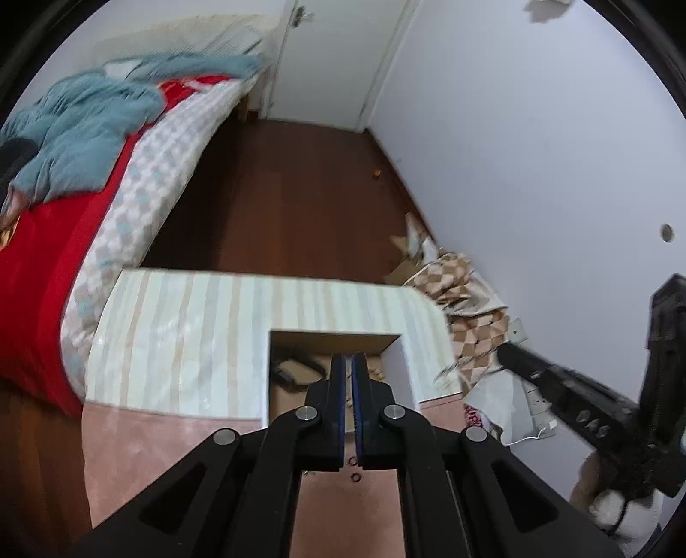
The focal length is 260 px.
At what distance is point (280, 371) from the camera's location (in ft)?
0.997

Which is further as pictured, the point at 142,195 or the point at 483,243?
the point at 483,243

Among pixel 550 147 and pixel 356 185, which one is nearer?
pixel 550 147

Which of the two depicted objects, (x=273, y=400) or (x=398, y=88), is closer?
(x=273, y=400)

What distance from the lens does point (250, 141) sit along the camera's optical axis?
1.489 meters

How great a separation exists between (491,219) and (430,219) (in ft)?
1.417

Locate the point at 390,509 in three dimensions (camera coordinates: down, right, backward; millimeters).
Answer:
(294, 61, -259)

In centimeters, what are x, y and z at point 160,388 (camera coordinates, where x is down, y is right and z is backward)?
(12.8, -24.1, -26.3)

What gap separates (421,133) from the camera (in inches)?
51.87

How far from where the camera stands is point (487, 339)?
2.489 feet

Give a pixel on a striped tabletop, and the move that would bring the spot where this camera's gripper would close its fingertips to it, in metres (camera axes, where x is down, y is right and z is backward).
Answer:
[185,335], offset (0.029, -0.224, -0.185)

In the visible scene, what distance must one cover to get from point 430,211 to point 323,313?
3.639 ft

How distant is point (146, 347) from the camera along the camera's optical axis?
28.4 centimetres

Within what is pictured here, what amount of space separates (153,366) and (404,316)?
0.405 metres

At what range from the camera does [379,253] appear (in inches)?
47.39

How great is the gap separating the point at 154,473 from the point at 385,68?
2.500 m

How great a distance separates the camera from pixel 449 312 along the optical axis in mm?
804

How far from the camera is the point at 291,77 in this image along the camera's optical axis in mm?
1529
